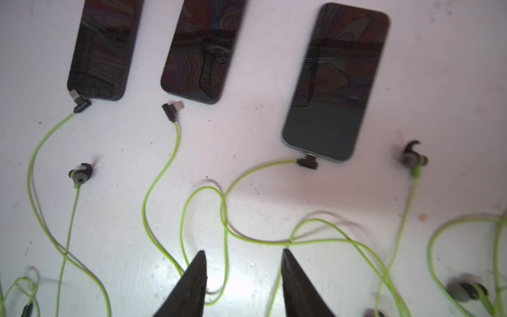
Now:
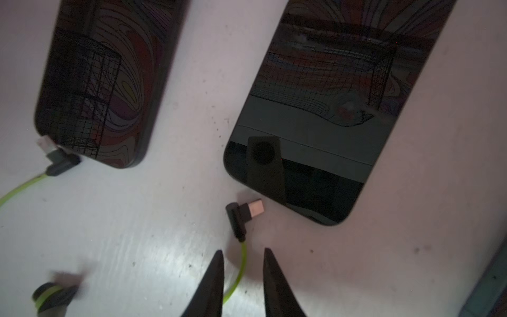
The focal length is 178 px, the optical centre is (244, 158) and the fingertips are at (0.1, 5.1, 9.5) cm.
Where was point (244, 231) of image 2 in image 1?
[174, 117]
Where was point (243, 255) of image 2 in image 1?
[176, 130]
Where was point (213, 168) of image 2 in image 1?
[157, 91]
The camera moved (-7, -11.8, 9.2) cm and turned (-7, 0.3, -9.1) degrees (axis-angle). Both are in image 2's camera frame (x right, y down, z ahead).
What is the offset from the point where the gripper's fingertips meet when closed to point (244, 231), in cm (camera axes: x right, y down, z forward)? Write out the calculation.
Same point in image 1: (174, 117)
Lens distortion: small
With the camera's turn undone = (174, 117) rotated by (7, -0.3, 9.1) degrees = (180, 82)
Disparity in y = 82 − 231 = -149 px
Pixels from centre = 82 − 158 = -76 px
Depth = (focal length × move down − pixels from centre × move ahead) / disparity = (178 × (-11.8) − (-76) × 9.2) / (-149) = (-2100.4 − (-699.2)) / (-149) = -1401.2 / (-149) = 9.4 cm
Right of the camera ≈ 0.0 cm
Down from the camera ≈ 3.6 cm
Offset = (right, down, depth) − fingertips = (0.0, 3.6, 9.4) − (0.1, 5.1, 9.5) = (-0.1, -1.5, -0.1) cm
Between the fingers? maybe
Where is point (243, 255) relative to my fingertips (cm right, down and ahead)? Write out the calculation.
Same point in image 1: (176, 130)
Lens distortion: small
With the camera's turn undone = (176, 130) rotated by (7, -0.3, 9.1) degrees = (180, 96)
Disparity in y = 96 − 255 = -159 px
Pixels from centre = 96 − 158 = -62 px
Depth = (focal length × move down − pixels from centre × move ahead) / disparity = (178 × (-11.8) − (-62) × 9.2) / (-159) = (-2100.4 − (-570.4)) / (-159) = -1530 / (-159) = 9.6 cm
Right of the camera ≈ -0.1 cm
Down from the camera ≈ 4.9 cm
Offset = (right, down, depth) − fingertips = (-0.1, 4.9, 9.6) − (0.1, 5.1, 9.5) = (-0.2, -0.2, 0.1) cm
Between the fingers? yes
